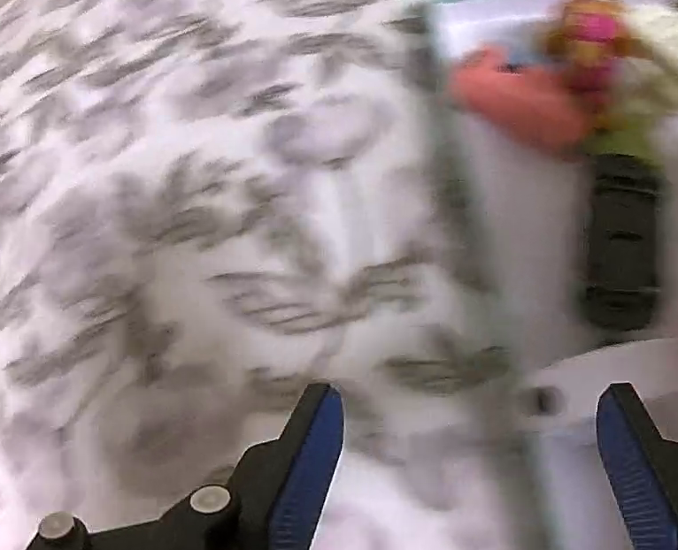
1. What is the distance between the surface at (146,100) and the surface at (462,110), measured point to point? Round it. Tell me briefly.
Straight line: 19cm.
2. Which of the surface at (543,51) and the surface at (177,228) is at the greater distance from the camera? Tell me briefly.
Probably the surface at (177,228).
3. please estimate depth for the surface at (351,466)
Round it. Tell me briefly.
Looks like 20cm.
4. Say which is more distant from the camera: the surface at (644,147) or the surface at (146,100). Tell me briefly.
The surface at (146,100) lies farther out.
5. Estimate the camera's range to the surface at (462,110). Round it. Tell me briefly.
I'd estimate 25cm.
